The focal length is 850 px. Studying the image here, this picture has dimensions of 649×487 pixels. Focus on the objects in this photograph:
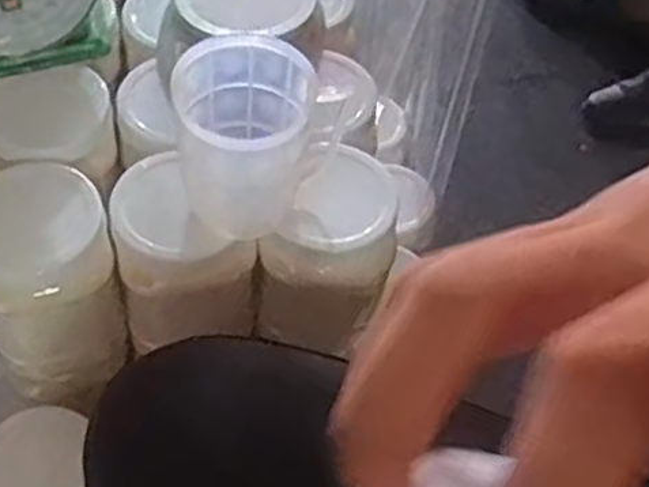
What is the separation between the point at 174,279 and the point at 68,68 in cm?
18.5

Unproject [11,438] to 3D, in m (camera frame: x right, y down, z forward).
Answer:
(-0.216, 0.135, 0.578)

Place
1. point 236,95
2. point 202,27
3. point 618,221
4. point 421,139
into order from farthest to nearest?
point 421,139 > point 202,27 > point 236,95 > point 618,221

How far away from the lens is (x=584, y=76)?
1.258 metres

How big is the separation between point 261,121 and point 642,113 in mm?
802

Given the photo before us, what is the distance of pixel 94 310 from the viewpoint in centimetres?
56.6

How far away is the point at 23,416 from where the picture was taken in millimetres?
583

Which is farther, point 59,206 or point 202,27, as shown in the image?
point 202,27

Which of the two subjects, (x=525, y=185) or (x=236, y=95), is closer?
(x=236, y=95)

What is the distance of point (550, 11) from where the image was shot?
1.335 m

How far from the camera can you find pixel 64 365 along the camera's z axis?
0.596 metres

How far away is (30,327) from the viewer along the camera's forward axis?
549 mm

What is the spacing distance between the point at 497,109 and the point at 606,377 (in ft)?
3.578

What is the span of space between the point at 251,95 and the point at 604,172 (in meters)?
0.752

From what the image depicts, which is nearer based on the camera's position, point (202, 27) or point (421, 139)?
point (202, 27)

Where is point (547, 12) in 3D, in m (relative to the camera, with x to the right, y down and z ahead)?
(0.339, -0.355, 1.335)

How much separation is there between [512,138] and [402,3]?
299 millimetres

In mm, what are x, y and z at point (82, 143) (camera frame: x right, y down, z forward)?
(-173, -71, 591)

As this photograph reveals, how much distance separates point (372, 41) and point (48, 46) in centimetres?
49.5

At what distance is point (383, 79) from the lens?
1.041 meters

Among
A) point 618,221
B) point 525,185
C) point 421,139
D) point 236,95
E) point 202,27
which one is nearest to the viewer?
point 618,221

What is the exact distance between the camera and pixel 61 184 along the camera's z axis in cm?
55.0

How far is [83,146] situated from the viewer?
23.29 inches
